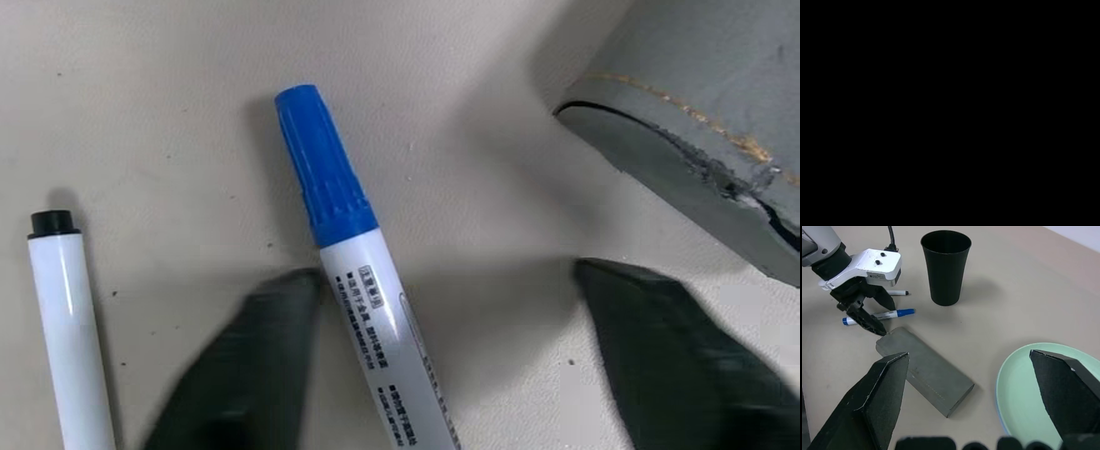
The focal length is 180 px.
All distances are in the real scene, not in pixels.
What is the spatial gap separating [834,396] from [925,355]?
0.14 meters

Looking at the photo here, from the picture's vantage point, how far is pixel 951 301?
35.4 centimetres

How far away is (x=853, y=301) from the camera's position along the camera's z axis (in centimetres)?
26.4

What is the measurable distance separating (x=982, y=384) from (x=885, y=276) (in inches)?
7.80

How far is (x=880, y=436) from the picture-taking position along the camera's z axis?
0.07 m

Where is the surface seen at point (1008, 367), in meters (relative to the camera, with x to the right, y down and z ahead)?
(0.089, 0.044, 0.271)

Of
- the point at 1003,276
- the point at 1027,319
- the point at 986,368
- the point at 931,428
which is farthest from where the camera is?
the point at 1003,276

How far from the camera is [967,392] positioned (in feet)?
0.81

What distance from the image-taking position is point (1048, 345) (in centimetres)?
28.5

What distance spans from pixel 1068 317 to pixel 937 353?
26.4cm

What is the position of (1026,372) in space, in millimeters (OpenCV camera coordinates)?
(116, 52, 272)

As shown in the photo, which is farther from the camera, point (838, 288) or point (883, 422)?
point (838, 288)

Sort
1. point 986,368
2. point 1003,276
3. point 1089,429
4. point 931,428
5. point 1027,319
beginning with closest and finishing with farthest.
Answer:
point 1089,429 < point 931,428 < point 986,368 < point 1027,319 < point 1003,276

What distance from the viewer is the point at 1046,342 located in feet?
1.03

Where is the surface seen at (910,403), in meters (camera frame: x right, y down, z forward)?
(-0.050, 0.086, 0.241)

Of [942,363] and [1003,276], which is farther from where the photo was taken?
[1003,276]

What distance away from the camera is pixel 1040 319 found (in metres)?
0.35

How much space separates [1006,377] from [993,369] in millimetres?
22

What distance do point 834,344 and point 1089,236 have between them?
68.0cm

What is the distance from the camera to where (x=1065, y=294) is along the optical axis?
389 millimetres

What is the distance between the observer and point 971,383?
243 millimetres

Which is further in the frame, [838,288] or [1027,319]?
[1027,319]

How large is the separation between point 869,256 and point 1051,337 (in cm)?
31.8
